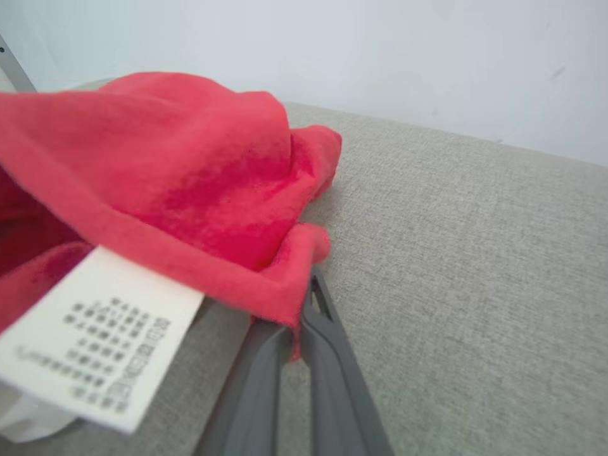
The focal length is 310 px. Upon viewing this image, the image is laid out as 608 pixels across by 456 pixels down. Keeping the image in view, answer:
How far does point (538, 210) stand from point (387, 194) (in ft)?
0.255

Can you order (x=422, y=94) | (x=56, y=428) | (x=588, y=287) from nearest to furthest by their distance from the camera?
(x=56, y=428) < (x=588, y=287) < (x=422, y=94)

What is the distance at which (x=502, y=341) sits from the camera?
0.111m

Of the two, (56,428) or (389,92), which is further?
(389,92)

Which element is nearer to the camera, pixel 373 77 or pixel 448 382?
pixel 448 382

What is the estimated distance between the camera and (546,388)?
0.325 feet

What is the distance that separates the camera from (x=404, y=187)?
0.577ft

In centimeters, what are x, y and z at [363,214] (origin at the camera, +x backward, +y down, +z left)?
(-15.9, -0.7, -3.0)

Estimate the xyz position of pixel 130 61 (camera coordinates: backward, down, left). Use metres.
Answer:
(-0.678, -0.373, 0.390)

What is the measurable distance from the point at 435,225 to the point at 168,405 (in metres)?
0.135

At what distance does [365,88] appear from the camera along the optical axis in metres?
0.437

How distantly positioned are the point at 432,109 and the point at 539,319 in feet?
1.175

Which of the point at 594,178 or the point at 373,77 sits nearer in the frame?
the point at 594,178

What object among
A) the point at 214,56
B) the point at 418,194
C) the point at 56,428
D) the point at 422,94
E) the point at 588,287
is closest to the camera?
the point at 56,428

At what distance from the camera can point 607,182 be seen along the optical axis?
183 millimetres

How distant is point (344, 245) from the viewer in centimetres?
14.5

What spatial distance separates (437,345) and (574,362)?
0.152 feet

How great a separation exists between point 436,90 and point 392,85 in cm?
5.6

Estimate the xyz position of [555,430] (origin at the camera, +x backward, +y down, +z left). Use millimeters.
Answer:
(-91, 61, -76)

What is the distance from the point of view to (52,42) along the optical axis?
0.797 m

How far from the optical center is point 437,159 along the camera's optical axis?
0.200 meters

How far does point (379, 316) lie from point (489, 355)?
39mm

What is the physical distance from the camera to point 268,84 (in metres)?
0.519
